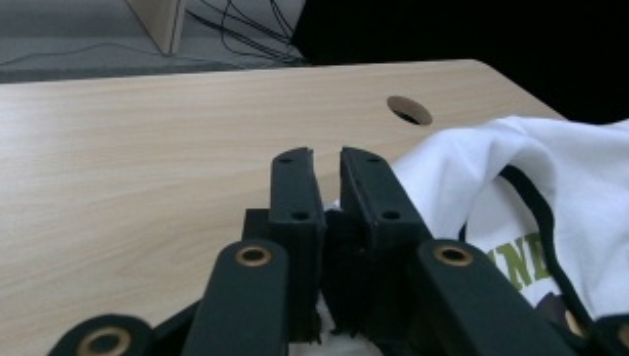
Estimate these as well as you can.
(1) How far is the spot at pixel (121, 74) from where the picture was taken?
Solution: 1.488 m
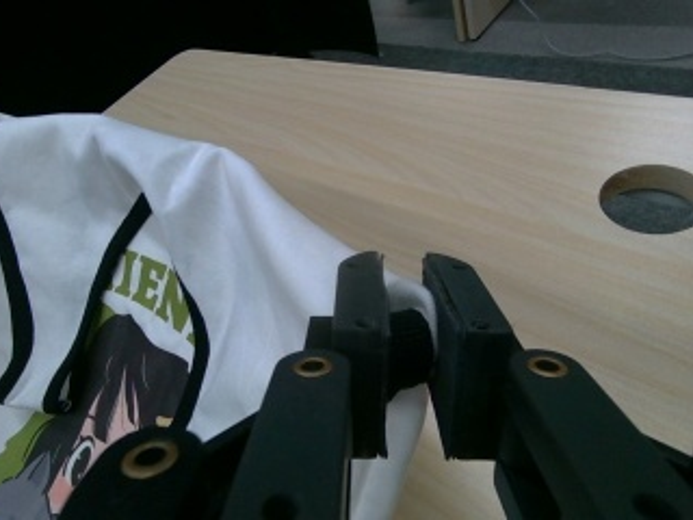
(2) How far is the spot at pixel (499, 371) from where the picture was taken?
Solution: 0.075 m
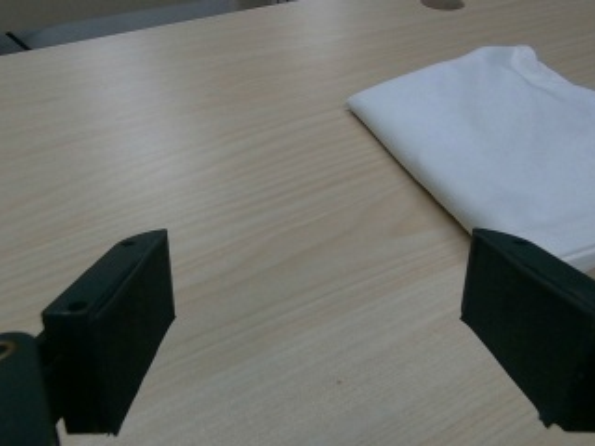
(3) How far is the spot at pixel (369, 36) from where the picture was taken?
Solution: 0.406 m
